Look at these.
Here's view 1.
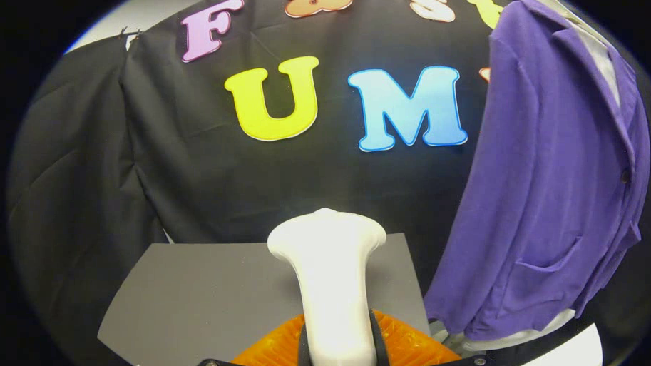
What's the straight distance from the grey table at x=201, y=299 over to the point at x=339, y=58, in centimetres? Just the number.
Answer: 79.4
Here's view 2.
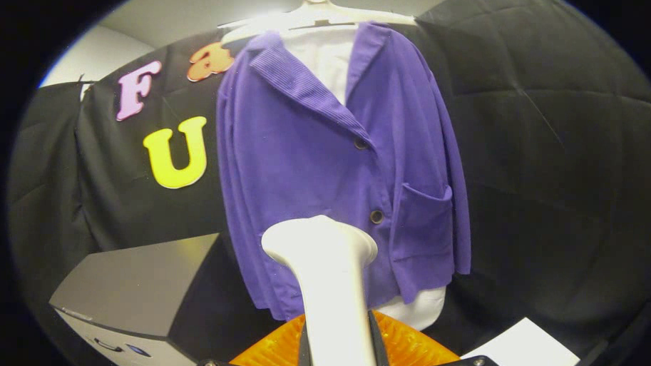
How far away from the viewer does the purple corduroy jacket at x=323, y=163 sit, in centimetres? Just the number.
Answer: 33.4
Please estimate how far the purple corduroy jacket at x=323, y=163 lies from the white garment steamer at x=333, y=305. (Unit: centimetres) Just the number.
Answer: 24.9
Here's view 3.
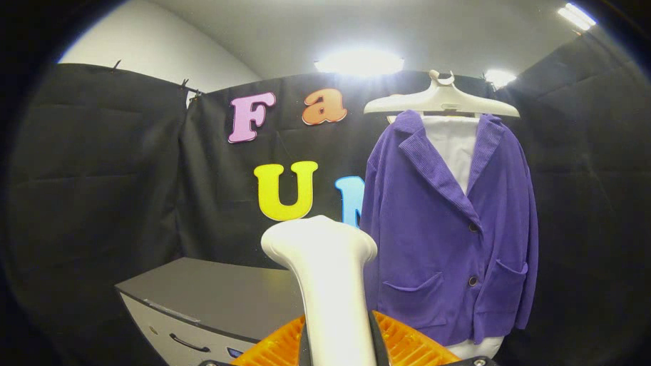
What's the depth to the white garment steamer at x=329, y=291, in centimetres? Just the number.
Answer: 11.9
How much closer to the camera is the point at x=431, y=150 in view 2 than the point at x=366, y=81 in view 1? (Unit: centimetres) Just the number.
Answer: 34.6
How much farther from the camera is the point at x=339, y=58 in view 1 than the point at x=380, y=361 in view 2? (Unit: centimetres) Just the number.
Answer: 59.3
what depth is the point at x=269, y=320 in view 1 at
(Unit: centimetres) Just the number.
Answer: 22.4
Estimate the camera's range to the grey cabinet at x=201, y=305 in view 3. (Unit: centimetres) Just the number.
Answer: 36.0
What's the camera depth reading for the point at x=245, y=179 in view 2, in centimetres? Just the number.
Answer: 33.1
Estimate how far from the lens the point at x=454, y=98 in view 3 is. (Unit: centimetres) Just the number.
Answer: 44.8
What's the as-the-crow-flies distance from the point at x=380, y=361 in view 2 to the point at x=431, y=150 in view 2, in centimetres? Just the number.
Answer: 32.8
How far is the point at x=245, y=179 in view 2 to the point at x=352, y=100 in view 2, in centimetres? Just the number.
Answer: 20.3
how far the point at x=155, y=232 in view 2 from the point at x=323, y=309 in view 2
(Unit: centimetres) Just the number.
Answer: 104.2
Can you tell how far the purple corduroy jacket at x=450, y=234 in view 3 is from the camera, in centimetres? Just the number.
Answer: 38.5
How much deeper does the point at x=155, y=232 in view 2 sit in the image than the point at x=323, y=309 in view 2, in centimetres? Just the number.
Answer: 70.5
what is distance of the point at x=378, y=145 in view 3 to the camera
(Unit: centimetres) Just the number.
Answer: 47.5
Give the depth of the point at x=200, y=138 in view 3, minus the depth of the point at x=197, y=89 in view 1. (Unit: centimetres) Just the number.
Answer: 47.4
